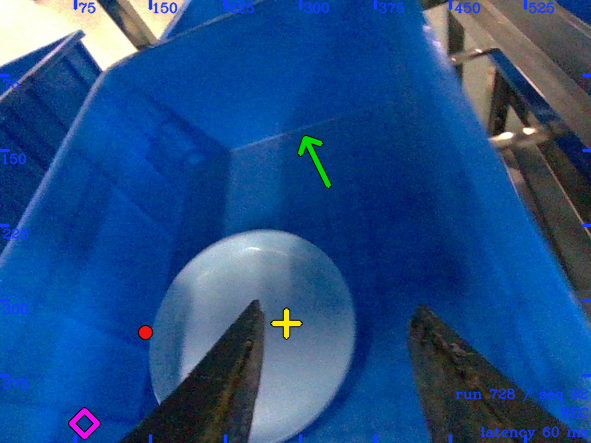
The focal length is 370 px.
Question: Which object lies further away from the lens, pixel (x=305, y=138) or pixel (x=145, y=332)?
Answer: pixel (x=305, y=138)

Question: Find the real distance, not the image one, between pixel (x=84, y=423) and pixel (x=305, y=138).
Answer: 37.3cm

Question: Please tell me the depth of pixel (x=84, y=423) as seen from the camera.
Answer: 29.3cm

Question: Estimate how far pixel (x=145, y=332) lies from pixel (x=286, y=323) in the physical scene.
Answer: 15.3cm

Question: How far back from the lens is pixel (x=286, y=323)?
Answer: 34.0cm

